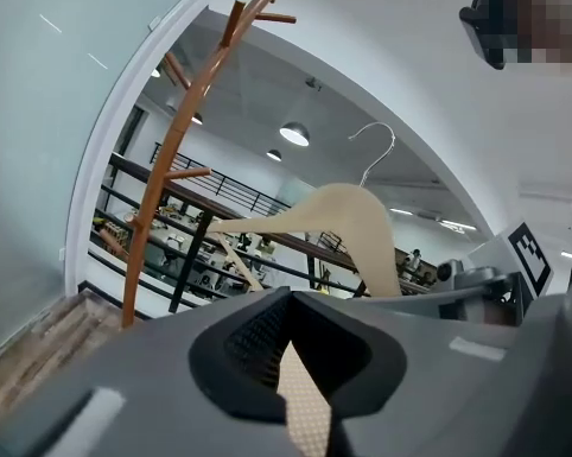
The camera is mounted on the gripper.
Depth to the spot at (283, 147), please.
6.14 m.
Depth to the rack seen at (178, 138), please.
0.28 m.
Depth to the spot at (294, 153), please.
6.25 m.
